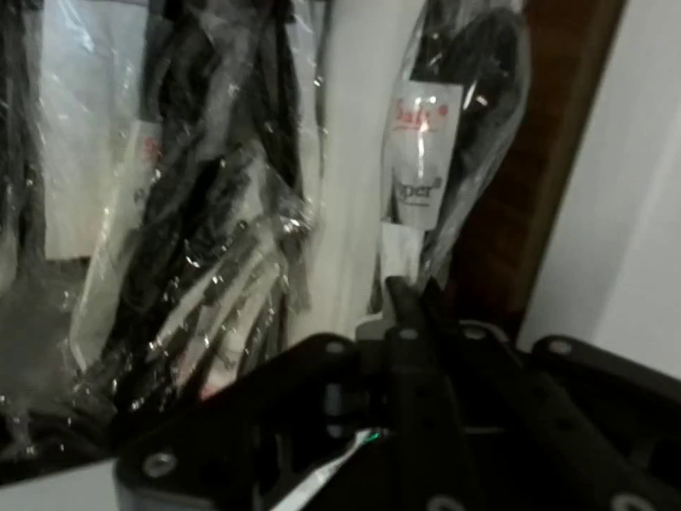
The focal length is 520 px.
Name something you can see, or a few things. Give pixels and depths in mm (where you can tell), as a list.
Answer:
- printed label [424, 152]: 154 mm
- pale strip [347, 177]

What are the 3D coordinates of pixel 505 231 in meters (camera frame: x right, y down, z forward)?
(0.081, -0.012, 0.261)

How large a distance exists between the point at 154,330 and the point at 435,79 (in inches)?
6.68

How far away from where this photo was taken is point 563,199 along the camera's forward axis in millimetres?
243

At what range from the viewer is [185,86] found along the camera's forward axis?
0.211m

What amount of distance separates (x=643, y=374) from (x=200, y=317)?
0.184 metres

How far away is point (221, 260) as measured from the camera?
238 millimetres

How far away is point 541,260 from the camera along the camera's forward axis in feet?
0.848

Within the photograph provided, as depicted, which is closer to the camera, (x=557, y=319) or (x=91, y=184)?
(x=91, y=184)

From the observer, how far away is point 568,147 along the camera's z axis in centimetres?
23.7

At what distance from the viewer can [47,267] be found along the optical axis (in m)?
0.213

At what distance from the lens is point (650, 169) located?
21.8 cm

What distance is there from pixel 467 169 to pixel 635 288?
11.8 centimetres

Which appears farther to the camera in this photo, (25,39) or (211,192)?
(211,192)

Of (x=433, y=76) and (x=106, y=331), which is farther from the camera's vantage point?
(x=106, y=331)

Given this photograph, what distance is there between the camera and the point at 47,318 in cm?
21.9

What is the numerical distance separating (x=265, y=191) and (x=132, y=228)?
0.193 ft

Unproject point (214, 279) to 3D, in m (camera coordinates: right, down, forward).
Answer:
(-0.059, 0.011, 0.241)
